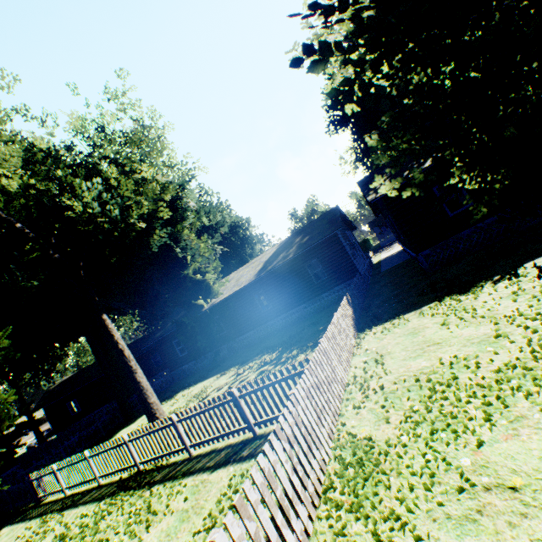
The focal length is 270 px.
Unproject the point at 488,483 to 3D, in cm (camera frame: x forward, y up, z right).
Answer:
(302, -238, 242)

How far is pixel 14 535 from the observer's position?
975 centimetres

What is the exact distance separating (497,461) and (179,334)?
24949mm

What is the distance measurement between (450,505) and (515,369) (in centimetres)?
261

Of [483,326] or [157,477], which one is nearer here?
[483,326]

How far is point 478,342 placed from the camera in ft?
18.6

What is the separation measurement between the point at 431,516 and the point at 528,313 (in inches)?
186

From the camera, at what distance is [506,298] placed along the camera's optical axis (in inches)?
269

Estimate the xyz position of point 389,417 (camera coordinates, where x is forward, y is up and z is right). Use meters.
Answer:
(4.92, -2.67, 2.14)

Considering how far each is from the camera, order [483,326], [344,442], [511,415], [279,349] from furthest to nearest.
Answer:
[279,349] > [483,326] > [344,442] > [511,415]

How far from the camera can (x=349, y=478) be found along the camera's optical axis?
407 centimetres

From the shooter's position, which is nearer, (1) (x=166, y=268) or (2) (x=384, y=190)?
(2) (x=384, y=190)

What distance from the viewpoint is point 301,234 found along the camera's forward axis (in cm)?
2272

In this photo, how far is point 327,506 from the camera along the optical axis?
387cm

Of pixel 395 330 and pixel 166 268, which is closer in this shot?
pixel 395 330

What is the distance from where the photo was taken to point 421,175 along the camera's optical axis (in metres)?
2.92

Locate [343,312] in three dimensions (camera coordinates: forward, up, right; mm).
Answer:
(10250, -1554, 2739)

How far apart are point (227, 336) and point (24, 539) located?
15.2 metres

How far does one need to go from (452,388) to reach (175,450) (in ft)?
25.8

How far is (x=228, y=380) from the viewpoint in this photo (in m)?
14.9

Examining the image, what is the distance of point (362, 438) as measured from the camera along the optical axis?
4.82 metres

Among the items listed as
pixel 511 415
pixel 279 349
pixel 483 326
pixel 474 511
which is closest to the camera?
pixel 474 511

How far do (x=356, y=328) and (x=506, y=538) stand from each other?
831cm
